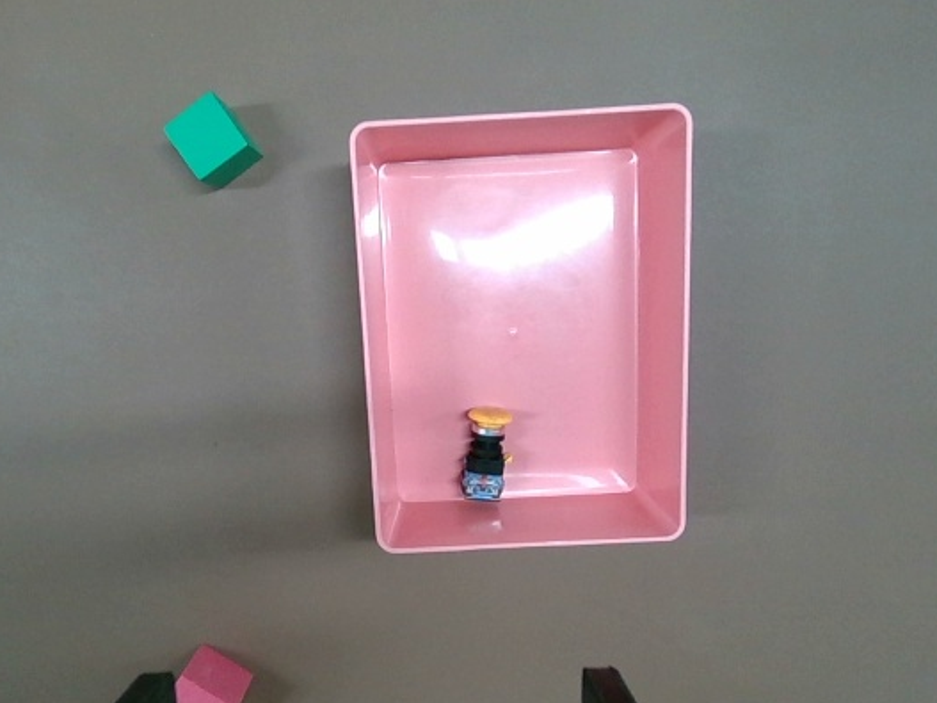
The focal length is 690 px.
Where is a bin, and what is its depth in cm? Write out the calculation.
Location: (528, 536)
Edge pixels: (519, 115), (543, 545)
Size in pixels = √((543 − 519)² + (545 − 115)²) = 431 px
Actual size ≈ 32.2 cm
Depth = focal length × actual size ÷ size in pixels = 690 × 32.2 ÷ 431 = 51.5 cm
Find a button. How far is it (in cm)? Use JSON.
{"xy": [486, 452], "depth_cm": 59.8}
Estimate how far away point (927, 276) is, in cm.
58.3
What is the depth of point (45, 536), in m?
0.650
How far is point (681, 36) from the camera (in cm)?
55.1
